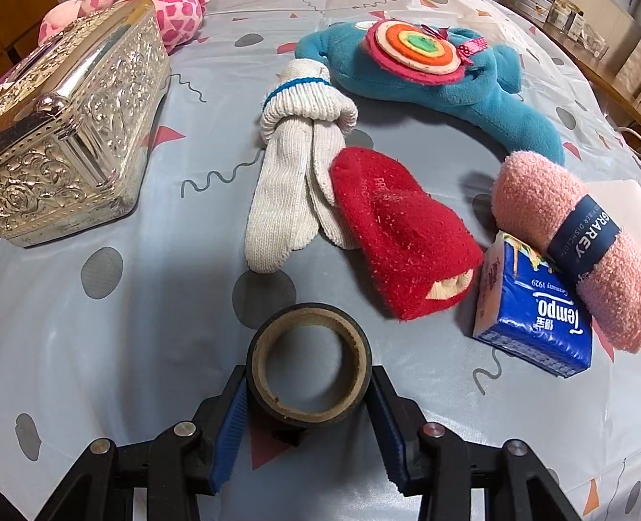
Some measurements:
Find the red sock. Give the pixel, then the depth in centimeters. (Use "null" if it's out of view.)
=> [404, 232], 12 cm
Is a tape roll visible? Reply YES or NO.
=> YES.
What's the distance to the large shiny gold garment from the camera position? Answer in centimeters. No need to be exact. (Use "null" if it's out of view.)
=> null
